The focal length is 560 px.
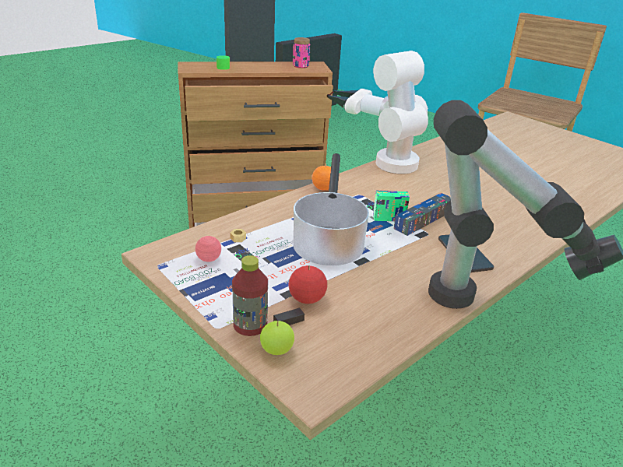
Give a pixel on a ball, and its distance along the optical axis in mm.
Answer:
[208, 248], 1189 mm

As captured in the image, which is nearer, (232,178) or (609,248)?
(609,248)

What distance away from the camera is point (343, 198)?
1328 mm

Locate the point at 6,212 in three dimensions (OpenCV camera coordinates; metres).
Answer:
(-1.399, -0.095, 2.570)

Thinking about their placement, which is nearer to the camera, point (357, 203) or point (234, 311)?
point (234, 311)

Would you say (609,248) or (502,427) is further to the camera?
(502,427)

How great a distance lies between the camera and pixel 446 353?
1932mm

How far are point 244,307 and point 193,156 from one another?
1309 mm

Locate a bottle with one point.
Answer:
(250, 298)

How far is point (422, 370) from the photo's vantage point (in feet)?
6.10

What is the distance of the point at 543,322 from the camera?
2.10 m

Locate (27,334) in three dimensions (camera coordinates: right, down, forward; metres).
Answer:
(-0.965, 0.343, 1.904)

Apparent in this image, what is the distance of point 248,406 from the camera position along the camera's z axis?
169.0cm

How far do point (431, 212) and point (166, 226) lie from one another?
149.7 cm

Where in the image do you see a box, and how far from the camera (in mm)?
(389, 205), 1393 mm

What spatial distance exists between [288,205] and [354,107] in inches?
19.55

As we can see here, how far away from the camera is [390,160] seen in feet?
5.44

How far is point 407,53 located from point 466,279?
756 millimetres

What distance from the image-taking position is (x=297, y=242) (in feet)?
4.12

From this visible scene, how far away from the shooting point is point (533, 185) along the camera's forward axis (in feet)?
3.16
